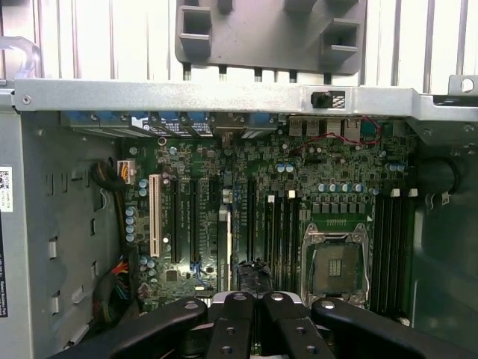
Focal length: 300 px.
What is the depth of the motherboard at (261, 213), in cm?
33.0
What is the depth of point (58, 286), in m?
0.20
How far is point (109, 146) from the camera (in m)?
0.29
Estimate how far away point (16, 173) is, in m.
0.17
